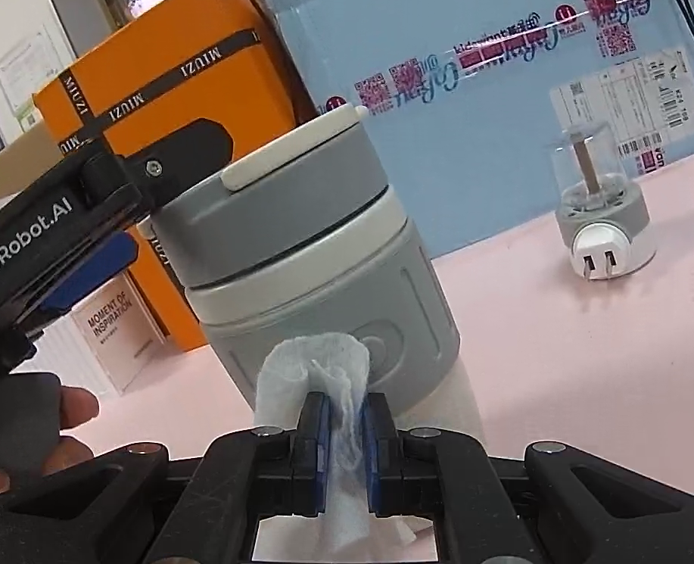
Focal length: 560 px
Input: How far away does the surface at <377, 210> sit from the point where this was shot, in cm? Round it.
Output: 17 cm
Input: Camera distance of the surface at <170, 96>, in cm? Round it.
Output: 43 cm
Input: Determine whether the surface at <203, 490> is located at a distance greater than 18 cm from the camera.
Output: no
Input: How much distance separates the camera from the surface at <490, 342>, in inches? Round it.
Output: 12 in
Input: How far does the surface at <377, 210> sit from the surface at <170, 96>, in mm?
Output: 327 mm
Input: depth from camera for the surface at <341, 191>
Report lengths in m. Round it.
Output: 0.16 m
